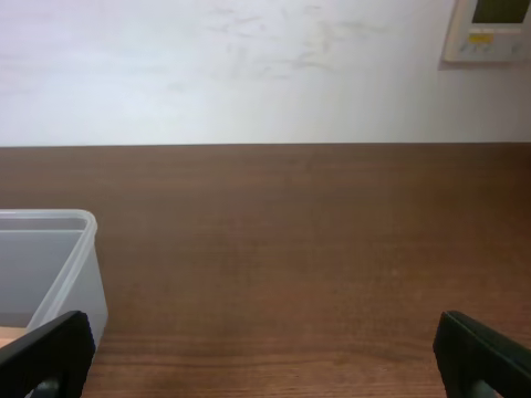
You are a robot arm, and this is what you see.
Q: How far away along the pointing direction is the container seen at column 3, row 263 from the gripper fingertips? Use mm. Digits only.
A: 160
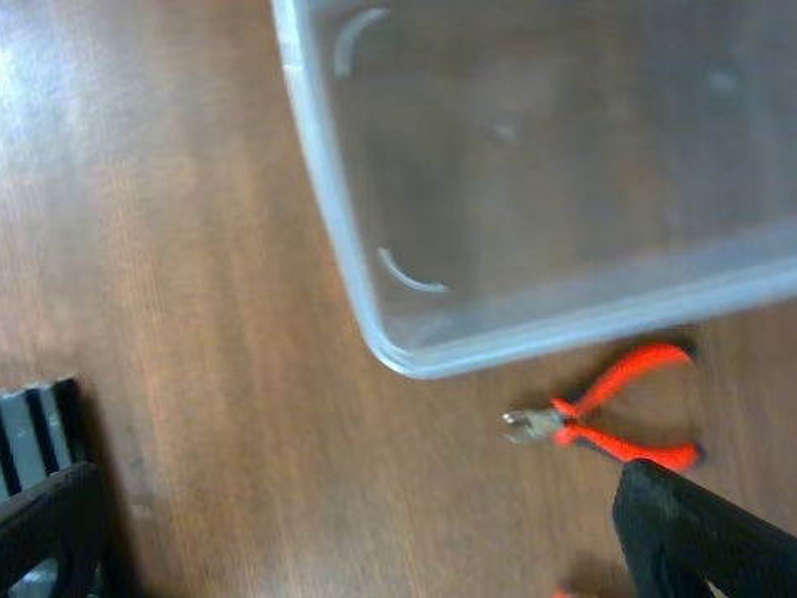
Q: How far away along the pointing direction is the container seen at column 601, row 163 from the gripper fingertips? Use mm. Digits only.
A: 218
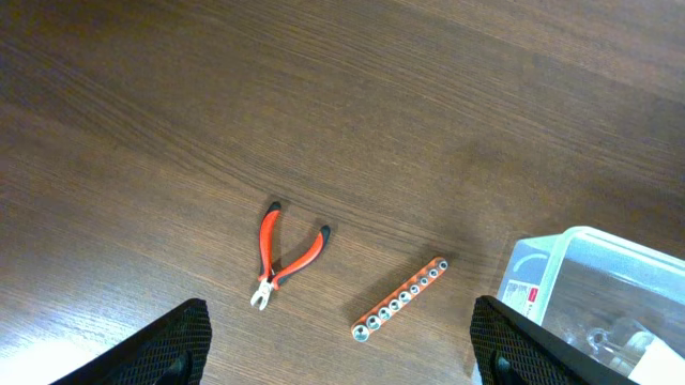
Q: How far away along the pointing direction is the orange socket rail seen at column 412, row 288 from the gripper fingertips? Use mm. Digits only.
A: 210
